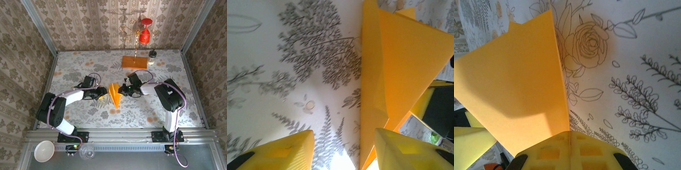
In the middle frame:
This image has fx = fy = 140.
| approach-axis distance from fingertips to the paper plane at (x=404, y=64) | 1.5 inches. |
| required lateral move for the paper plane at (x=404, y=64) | Right. |
